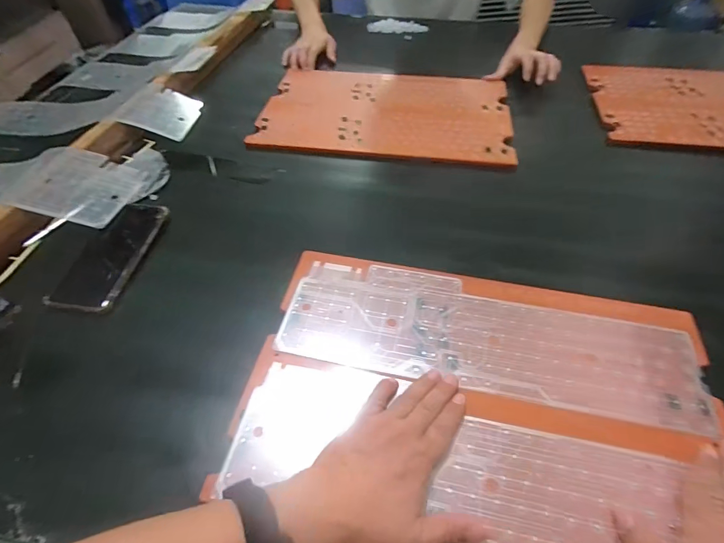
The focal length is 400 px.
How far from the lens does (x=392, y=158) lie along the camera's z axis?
623 millimetres

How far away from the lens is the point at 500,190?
586mm

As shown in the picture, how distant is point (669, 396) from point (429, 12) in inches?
41.57

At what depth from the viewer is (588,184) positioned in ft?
1.801

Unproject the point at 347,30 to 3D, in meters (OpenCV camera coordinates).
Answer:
(-0.038, -0.648, 1.067)

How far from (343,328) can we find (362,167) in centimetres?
29.2

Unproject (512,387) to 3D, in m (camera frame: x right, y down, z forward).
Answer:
(0.142, 0.110, 0.376)

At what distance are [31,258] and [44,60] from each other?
738 mm

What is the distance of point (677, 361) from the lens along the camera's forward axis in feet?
1.276

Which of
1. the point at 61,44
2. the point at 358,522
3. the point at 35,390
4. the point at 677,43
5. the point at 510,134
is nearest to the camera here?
the point at 358,522

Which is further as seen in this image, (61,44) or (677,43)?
(677,43)

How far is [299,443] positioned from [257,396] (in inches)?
2.38

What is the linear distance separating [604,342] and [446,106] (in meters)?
0.487

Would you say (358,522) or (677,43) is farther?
(677,43)

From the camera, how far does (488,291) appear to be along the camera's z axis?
447 millimetres

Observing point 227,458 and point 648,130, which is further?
point 648,130

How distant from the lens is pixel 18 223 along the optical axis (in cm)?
51.0

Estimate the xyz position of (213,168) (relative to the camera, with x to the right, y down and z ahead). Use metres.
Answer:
(-0.229, -0.160, 0.614)

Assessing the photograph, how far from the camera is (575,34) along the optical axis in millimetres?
1592

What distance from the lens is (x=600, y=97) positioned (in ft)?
2.357

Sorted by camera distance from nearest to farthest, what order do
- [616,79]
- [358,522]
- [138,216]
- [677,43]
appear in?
[358,522], [138,216], [616,79], [677,43]

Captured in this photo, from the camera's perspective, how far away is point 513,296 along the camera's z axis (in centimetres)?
44.1

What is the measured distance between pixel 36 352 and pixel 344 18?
102.5 centimetres
